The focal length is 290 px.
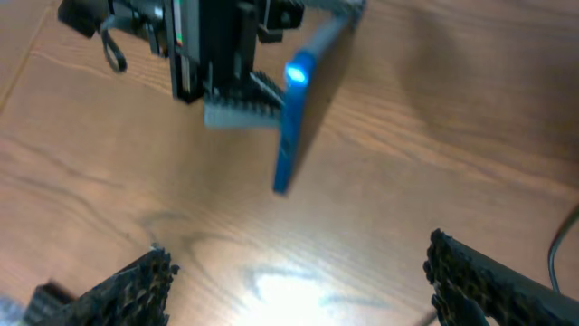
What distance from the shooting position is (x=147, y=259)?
8.6 centimetres

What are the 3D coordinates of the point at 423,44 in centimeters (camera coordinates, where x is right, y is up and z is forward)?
(19.0, 16.2, 40.5)

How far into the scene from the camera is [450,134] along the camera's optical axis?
0.369m

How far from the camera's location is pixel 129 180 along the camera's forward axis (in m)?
0.512

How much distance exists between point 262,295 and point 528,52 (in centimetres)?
46.3

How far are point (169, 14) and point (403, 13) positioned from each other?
36.9cm

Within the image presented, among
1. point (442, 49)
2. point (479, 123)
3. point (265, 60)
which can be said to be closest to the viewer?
point (479, 123)

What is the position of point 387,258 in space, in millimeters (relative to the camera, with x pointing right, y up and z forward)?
(125, -119, 361)

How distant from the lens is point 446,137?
1.216ft

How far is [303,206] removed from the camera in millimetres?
408

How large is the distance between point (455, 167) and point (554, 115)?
0.402ft

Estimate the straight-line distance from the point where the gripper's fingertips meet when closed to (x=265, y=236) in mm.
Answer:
330

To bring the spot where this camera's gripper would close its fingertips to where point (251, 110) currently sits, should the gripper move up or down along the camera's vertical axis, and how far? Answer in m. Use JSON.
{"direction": "up", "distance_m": 0.071}

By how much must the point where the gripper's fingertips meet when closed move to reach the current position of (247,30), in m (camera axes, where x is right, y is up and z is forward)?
(-0.028, 0.131, 0.118)

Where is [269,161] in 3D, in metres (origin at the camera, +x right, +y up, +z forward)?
(-0.026, 0.000, 0.438)

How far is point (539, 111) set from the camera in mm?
345

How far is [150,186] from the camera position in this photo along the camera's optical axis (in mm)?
495

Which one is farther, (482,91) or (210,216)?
(210,216)

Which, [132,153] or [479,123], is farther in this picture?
[132,153]

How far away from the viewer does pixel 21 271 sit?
0.545 meters

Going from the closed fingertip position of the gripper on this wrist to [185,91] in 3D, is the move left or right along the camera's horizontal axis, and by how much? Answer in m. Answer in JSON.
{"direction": "left", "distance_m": 0.073}

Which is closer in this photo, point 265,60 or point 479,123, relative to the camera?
point 479,123

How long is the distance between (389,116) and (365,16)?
0.164m

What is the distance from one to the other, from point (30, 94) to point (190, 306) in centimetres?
60.4

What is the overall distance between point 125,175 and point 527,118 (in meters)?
0.604

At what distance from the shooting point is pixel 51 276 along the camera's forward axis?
52.1cm

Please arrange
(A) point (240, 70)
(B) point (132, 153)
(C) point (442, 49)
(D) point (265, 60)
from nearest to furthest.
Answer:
(A) point (240, 70), (C) point (442, 49), (D) point (265, 60), (B) point (132, 153)
